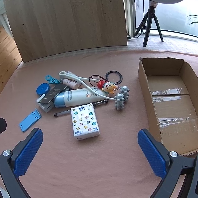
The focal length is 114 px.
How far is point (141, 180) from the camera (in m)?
0.162
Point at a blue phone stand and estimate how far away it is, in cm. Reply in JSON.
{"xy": [30, 120], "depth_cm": 29.6}
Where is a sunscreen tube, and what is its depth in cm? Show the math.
Location: (78, 97)
Opposite edges: (53, 101), (94, 94)
Size in pixels = √((94 - 53)² + (101 - 94)²) = 42 px
Real size ≈ 11.0 cm
Distance from the camera = focal length × real size / size in pixels = 114 × 11.0 / 42 = 29.9 cm
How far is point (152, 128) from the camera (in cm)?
19.8
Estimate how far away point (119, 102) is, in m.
0.251
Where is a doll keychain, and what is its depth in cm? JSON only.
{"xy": [107, 86], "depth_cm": 28.0}
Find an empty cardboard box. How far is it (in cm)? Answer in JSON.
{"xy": [179, 105], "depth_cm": 23.5}
